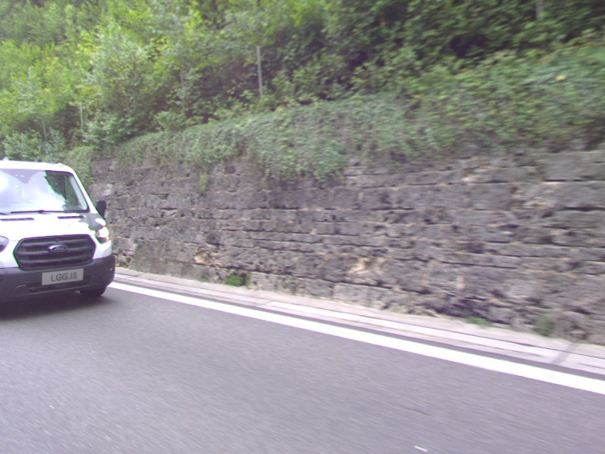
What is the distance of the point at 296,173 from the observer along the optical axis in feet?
26.5

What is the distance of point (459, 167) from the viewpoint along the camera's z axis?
6173 millimetres

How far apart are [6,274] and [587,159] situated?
8204 millimetres

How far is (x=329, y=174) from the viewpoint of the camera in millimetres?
7418

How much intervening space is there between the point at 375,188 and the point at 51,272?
540 cm

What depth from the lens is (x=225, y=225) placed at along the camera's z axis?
9049 mm

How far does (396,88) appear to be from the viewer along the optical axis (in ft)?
23.4

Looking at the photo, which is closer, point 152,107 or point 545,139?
point 545,139

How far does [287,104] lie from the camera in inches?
356

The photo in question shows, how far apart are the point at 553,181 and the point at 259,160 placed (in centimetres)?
492

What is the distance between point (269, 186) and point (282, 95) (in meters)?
1.95

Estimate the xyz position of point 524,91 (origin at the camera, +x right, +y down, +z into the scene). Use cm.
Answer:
(261, -154, 575)

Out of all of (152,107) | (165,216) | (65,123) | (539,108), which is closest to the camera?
(539,108)

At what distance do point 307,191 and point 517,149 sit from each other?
3.25 metres

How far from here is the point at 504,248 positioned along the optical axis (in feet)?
18.4

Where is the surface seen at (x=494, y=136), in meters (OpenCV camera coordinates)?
(2.29, -1.05, 5.90)

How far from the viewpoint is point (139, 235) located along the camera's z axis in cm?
1091

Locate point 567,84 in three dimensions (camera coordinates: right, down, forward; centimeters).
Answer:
(294, -153, 542)

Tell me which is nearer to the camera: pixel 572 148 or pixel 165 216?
pixel 572 148

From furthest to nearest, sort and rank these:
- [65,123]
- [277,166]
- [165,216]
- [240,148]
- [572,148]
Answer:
[65,123], [165,216], [240,148], [277,166], [572,148]

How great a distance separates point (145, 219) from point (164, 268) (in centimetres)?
150

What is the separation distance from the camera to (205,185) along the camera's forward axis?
31.8 ft

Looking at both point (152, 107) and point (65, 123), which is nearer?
point (152, 107)
